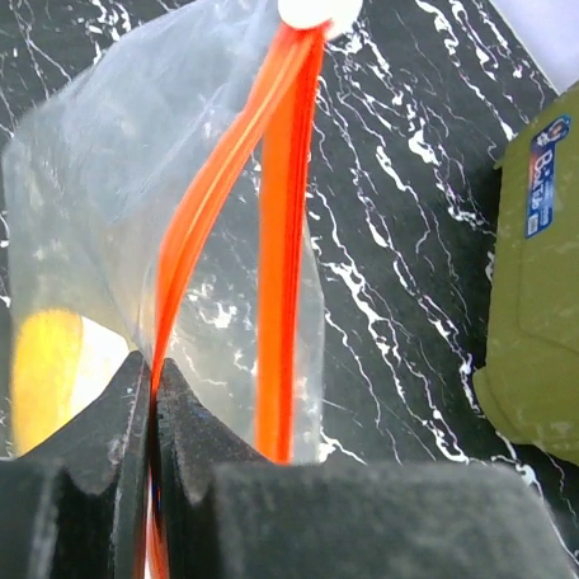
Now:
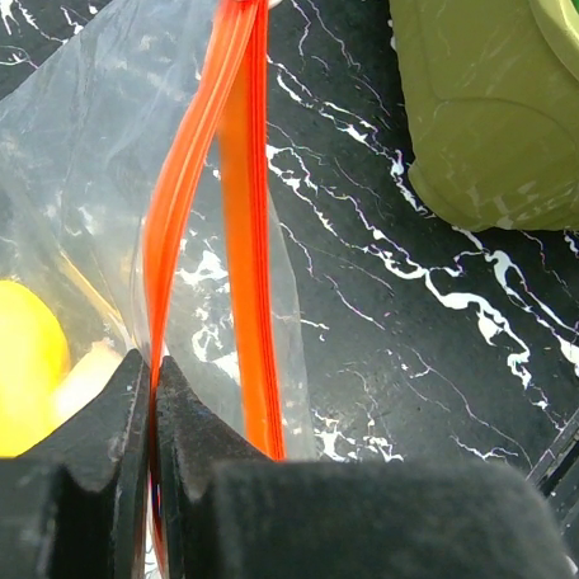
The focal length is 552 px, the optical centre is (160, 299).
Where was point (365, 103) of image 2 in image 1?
[454, 308]
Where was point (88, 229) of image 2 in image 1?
[214, 320]
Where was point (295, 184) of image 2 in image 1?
[384, 350]
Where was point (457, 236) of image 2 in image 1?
[498, 441]
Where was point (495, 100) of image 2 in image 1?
[570, 351]
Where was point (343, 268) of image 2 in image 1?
[403, 431]
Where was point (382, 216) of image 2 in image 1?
[444, 401]
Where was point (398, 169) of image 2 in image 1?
[466, 369]
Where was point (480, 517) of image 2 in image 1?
on the gripper
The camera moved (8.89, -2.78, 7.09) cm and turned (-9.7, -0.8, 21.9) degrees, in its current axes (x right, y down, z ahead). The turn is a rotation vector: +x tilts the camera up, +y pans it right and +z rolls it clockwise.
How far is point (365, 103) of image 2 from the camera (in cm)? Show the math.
Match in image 1: (454, 308)
Lens distortion: small
Corrected for the turn = (454, 308) rotated by (9.7, 0.8, -21.9) degrees = (436, 99)
Disparity in x = 436 − 365 = 71 px
Pixels from centre = 436 − 160 = 276 px
Depth = (focal length × move right − pixels from centre × move ahead) / disparity = (552 × 8.89 − 276 × 7.09) / 71 = (4907.28 − 1956.84) / 71 = 2950.44 / 71 = 41.6 cm
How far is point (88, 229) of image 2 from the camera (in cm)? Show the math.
Match in image 1: (214, 320)
Lens distortion: small
Corrected for the turn = (214, 320) rotated by (9.7, 0.8, -21.9) degrees = (208, 205)
Disparity in x = 208 − 88 = 120 px
Pixels from centre = 208 − 160 = 48 px
Depth = (focal length × move right − pixels from centre × move ahead) / disparity = (552 × 8.89 − 48 × 7.09) / 120 = (4907.28 − 340.32) / 120 = 4566.96 / 120 = 38.1 cm
